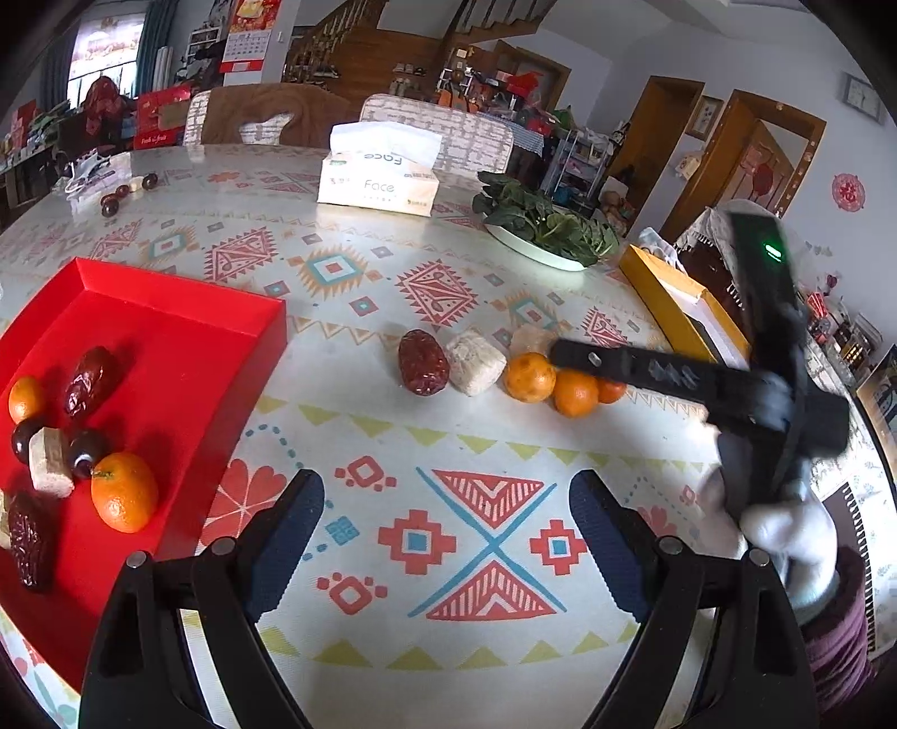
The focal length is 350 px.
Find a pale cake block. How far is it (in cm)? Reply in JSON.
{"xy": [475, 361], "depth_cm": 20.1}
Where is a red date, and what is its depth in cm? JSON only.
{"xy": [424, 361], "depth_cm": 19.6}
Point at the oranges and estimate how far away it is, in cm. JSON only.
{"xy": [574, 392], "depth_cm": 22.0}
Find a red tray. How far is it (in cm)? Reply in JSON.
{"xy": [167, 359], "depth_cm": 16.4}
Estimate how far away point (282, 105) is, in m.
0.583
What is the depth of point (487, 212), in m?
0.410
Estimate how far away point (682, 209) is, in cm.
200.9
